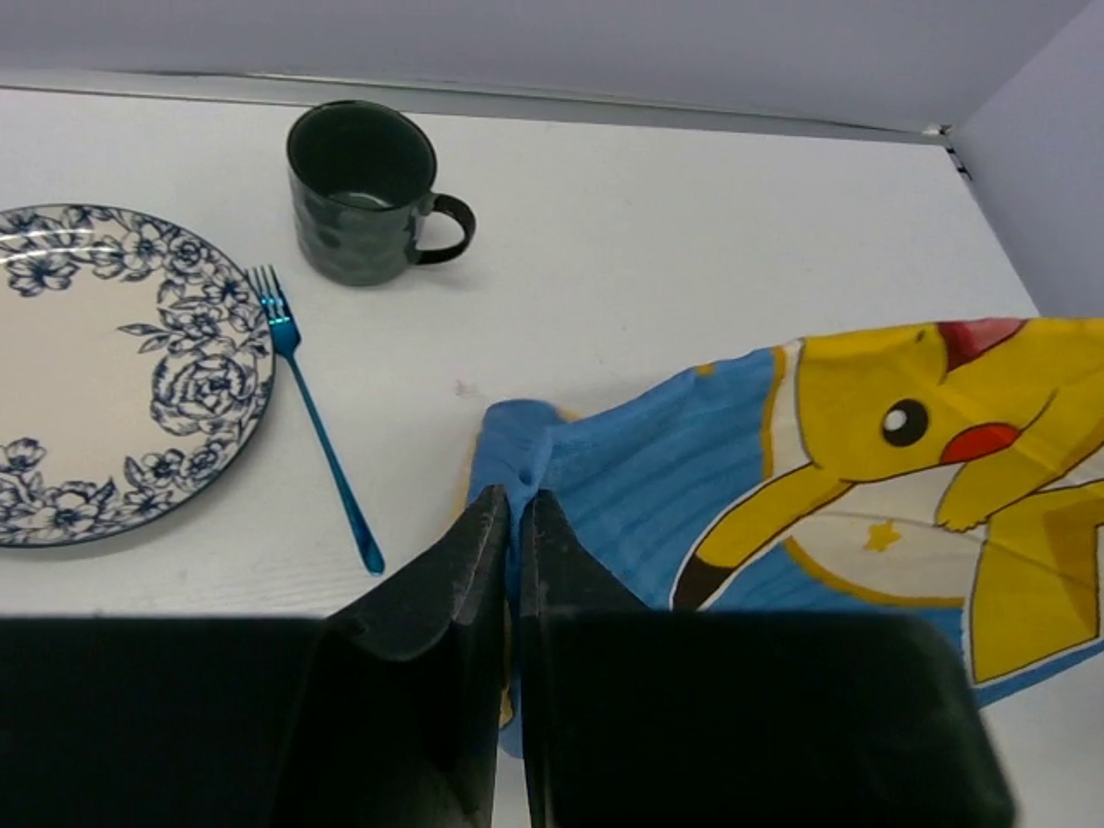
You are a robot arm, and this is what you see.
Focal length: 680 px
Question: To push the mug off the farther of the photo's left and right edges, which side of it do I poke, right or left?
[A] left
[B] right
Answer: [A]

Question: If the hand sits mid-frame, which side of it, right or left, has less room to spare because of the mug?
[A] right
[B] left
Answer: [B]

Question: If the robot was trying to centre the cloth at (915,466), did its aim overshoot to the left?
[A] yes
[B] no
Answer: [A]

